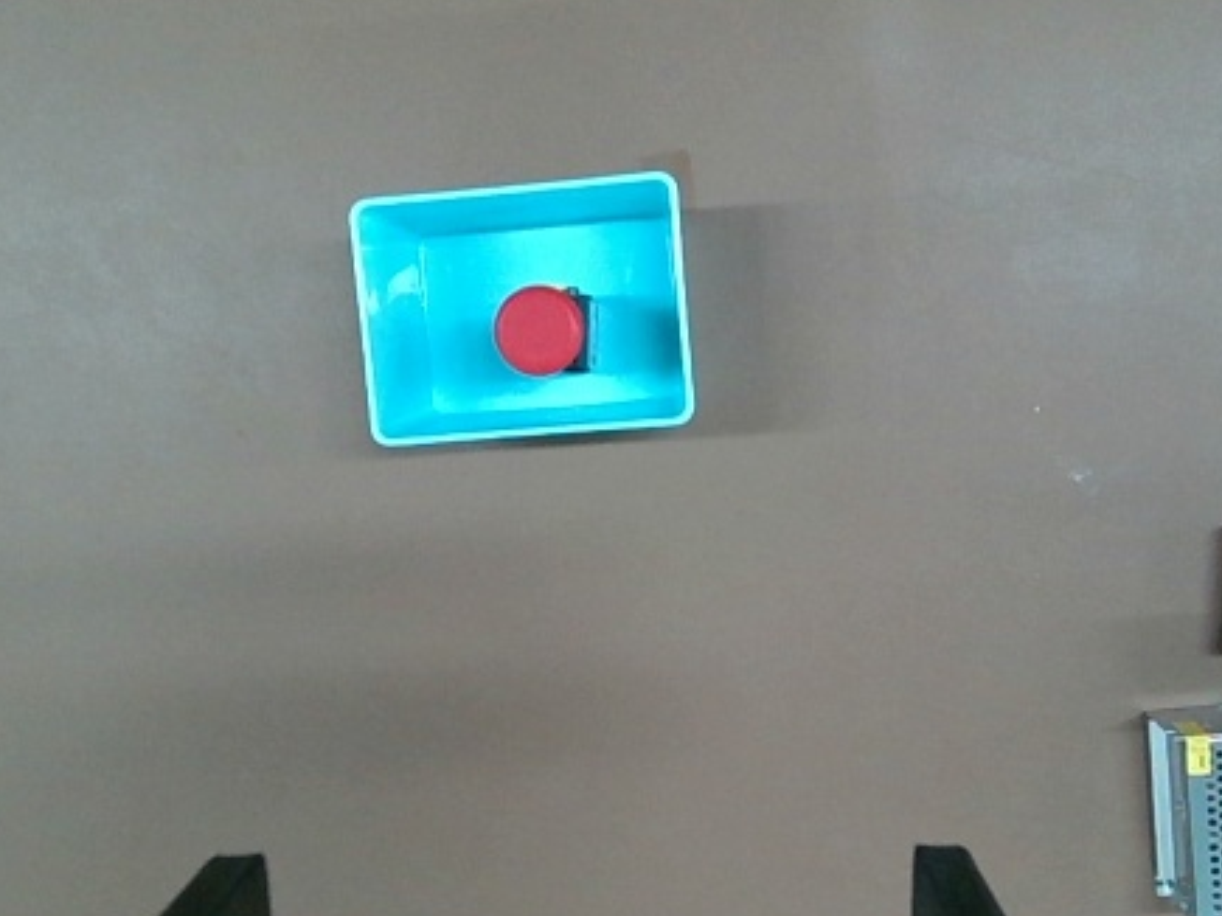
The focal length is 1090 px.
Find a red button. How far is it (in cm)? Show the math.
Pixel: (540, 327)
Opposite edges: (495, 330), (585, 330)
Size in pixels = 585 - 495 = 90 px
Physical size ≈ 3.9 cm
Depth = focal length · physical size / size in pixels = 1090 · 3.9 / 90 = 47.2 cm
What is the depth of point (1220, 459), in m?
0.527
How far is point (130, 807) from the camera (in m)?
0.586
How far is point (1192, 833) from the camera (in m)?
0.508
